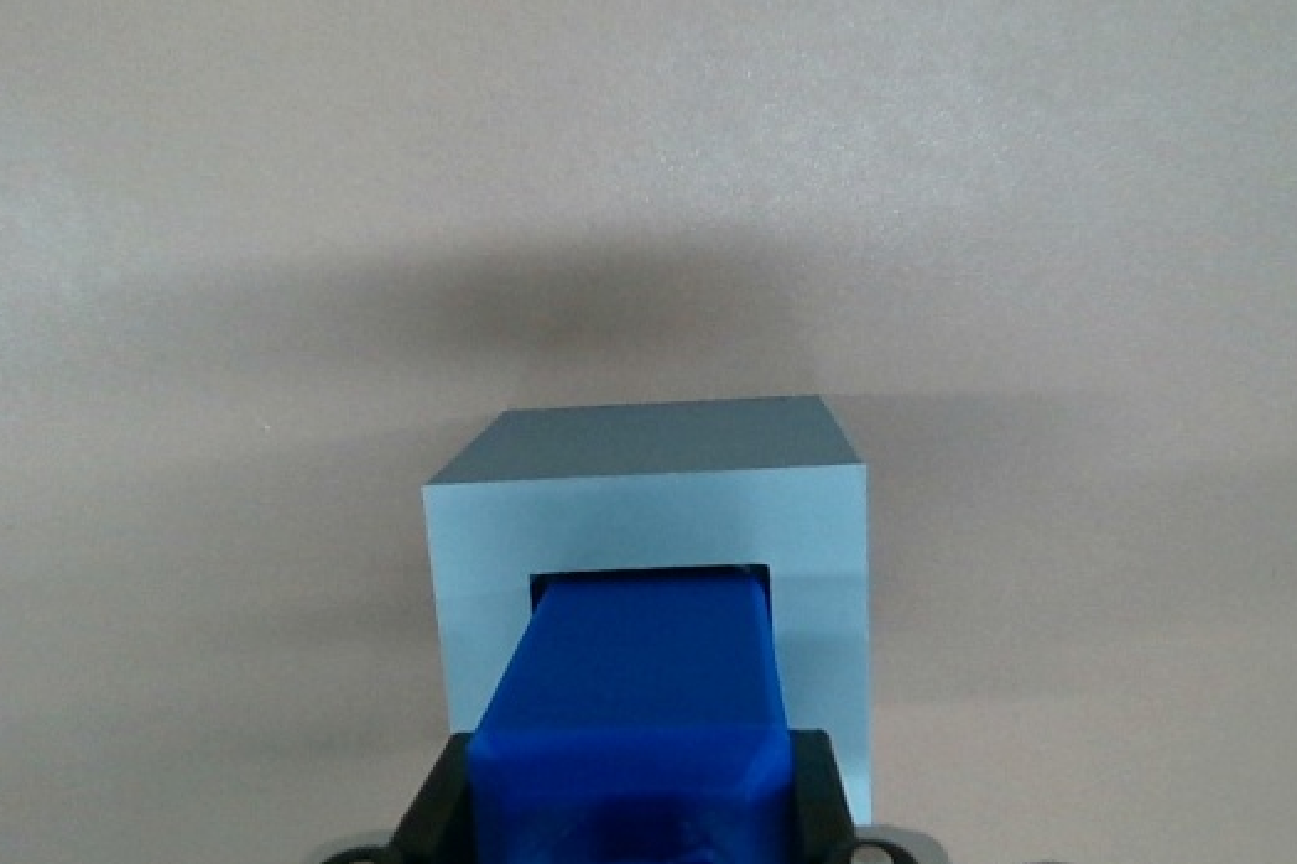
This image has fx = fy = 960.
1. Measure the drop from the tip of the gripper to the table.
About 12.4 cm.
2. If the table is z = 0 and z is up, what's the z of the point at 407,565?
About 0.0 cm.
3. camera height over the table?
About 26.4 cm.
